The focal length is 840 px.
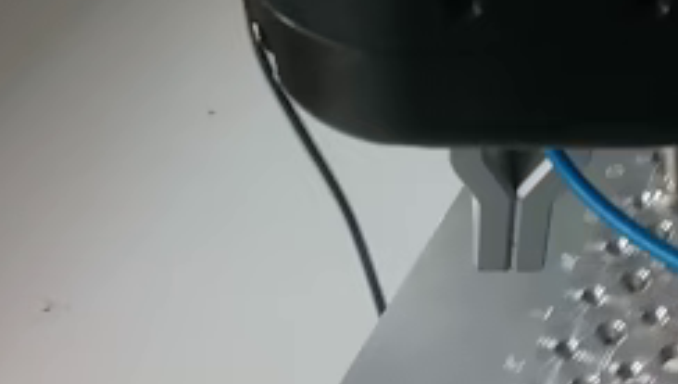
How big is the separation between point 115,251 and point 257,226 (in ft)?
0.764

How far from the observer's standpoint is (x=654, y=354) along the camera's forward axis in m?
0.238

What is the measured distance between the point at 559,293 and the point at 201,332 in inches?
38.06

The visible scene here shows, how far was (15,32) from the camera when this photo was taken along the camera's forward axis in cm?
180.2

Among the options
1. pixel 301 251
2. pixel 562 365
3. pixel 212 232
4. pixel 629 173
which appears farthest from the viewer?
pixel 212 232

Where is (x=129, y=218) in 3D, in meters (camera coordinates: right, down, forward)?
(-0.322, 0.042, 1.365)

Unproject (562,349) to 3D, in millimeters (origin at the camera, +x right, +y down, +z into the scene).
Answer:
(68, 48, 250)

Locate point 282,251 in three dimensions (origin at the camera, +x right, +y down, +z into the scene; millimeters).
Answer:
(-80, 85, 1211)

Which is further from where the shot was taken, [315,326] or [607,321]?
[315,326]

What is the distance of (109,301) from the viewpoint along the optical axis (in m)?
1.277

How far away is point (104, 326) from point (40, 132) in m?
0.476

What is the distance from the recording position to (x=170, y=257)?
1284 mm

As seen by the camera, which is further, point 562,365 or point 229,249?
point 229,249

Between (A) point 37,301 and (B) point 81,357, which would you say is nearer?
(B) point 81,357

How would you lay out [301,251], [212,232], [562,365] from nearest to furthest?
1. [562,365]
2. [301,251]
3. [212,232]

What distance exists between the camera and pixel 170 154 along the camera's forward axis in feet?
4.656

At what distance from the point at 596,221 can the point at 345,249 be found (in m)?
0.909

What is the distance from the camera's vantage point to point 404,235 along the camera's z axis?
1.147 m

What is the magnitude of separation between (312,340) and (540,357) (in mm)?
871

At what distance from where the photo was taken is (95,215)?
139.4cm

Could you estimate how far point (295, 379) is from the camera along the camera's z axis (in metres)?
1.080

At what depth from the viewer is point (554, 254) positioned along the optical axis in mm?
271

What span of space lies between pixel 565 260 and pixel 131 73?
1409 mm
